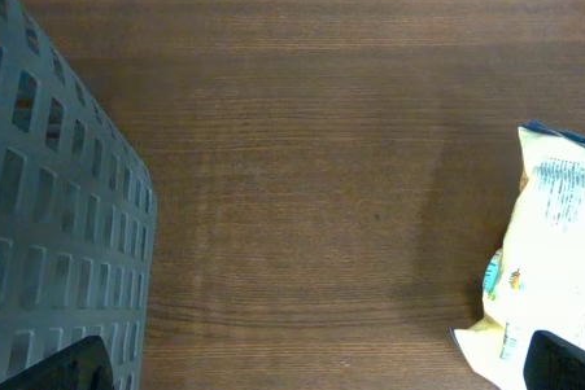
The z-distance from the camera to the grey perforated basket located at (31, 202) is 18.4cm.
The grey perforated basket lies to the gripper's left.
